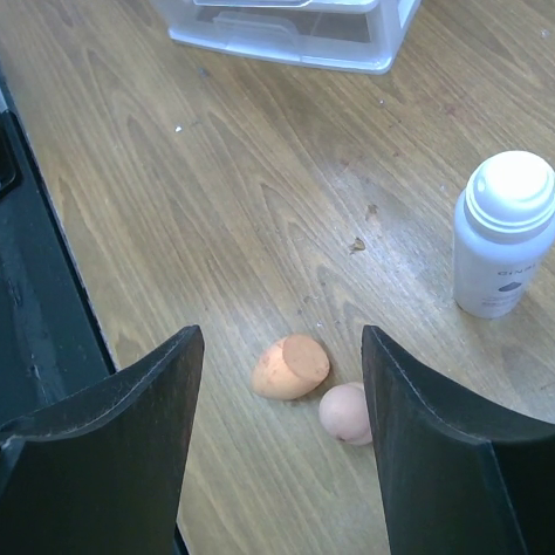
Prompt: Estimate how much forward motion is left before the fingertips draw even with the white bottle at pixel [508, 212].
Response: 4.4 centimetres.

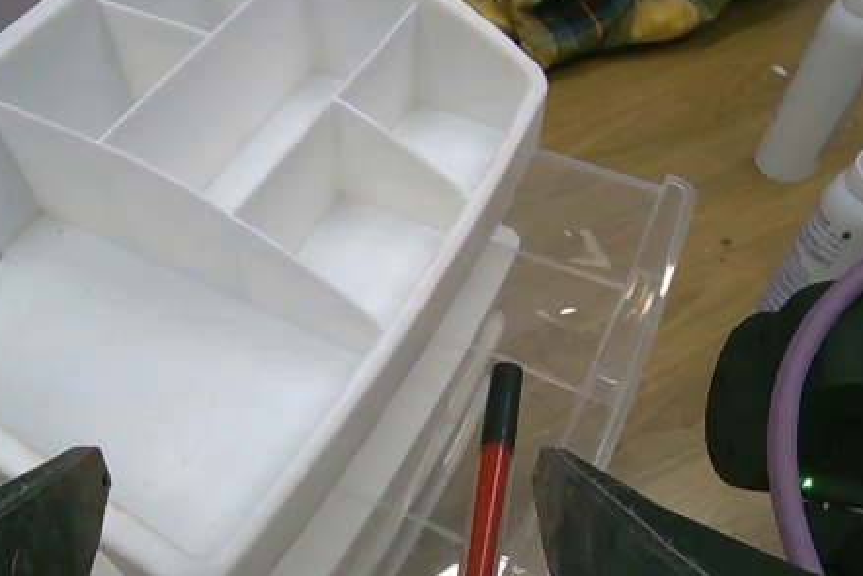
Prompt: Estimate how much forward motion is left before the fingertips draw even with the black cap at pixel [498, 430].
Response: 9.2 centimetres.

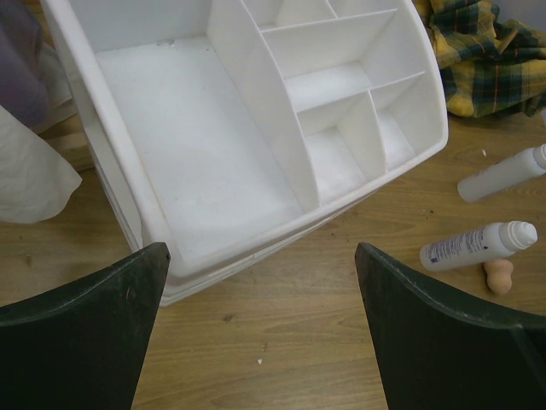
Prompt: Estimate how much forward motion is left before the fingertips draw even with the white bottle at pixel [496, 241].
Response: 14.2 centimetres.

